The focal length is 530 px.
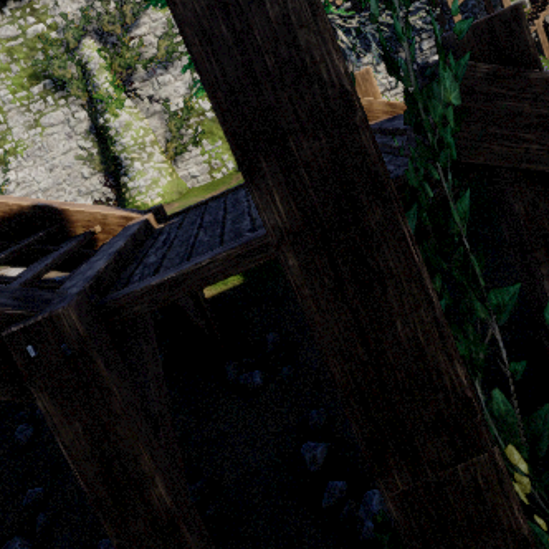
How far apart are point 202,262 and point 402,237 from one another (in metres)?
1.80

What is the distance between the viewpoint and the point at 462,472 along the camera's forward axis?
155 cm

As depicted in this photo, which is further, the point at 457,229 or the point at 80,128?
the point at 80,128

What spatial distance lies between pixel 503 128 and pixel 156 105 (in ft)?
89.5

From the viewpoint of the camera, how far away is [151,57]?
26375 millimetres

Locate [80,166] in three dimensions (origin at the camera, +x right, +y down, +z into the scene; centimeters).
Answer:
(-1068, -603, 2808)

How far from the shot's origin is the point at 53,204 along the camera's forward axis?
5.65 meters

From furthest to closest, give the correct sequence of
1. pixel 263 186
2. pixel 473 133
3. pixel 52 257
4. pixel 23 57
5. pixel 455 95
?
1. pixel 23 57
2. pixel 52 257
3. pixel 473 133
4. pixel 263 186
5. pixel 455 95

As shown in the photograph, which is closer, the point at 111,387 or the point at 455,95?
the point at 455,95

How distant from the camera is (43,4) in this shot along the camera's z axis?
2556 cm

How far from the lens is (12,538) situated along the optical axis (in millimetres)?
5377

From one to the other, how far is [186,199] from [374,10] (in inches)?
1010

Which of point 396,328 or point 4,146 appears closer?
point 396,328

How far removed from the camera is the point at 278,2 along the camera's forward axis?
1166 mm

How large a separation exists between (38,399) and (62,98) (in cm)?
2817

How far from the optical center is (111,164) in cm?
2774

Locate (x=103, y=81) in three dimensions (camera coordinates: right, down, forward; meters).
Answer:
(-9.01, -10.17, 26.32)

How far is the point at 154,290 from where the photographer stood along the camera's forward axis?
302cm

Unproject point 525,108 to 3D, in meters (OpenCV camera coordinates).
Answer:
(1.28, -0.86, 2.67)

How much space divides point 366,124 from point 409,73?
160 millimetres

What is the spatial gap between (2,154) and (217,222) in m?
28.1

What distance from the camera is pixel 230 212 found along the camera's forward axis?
442cm

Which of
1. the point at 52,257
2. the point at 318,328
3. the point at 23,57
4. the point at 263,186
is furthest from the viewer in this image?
the point at 23,57
